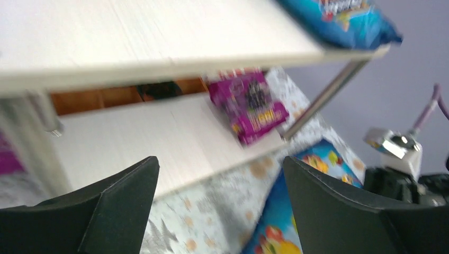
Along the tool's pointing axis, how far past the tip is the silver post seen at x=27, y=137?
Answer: 0.8 in.
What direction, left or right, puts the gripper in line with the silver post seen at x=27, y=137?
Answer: Left.
